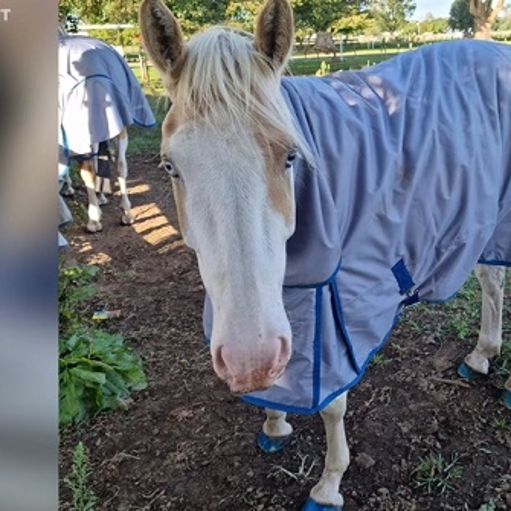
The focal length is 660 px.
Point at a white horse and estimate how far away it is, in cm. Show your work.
Location: (96, 119)
Edges: (89, 37), (101, 229)
Apparent size = √((101 - 89)² + (229 - 37)²) = 192 px
Real size ≈ 132.4 cm
Depth = focal length · real size / apparent size = 660 · 132.4 / 192 = 455.1 cm
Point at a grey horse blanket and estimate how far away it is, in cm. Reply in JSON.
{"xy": [418, 200], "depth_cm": 213.2}
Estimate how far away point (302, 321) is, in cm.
187.6
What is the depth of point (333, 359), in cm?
192.9
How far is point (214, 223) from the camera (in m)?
1.484
